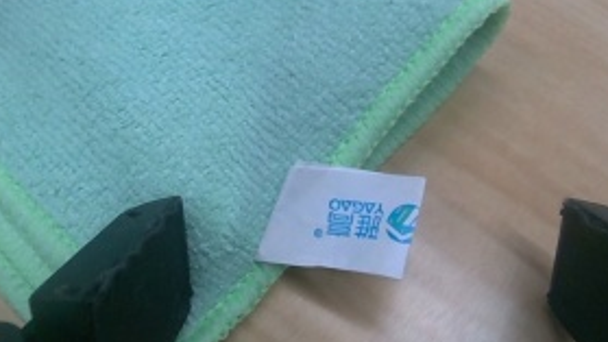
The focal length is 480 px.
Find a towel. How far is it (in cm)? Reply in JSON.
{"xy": [162, 64], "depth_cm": 10.2}
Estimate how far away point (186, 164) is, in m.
0.096
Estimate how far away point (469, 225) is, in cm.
11.0
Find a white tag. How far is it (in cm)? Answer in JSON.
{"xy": [345, 210], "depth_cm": 8.8}
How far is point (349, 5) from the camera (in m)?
0.096
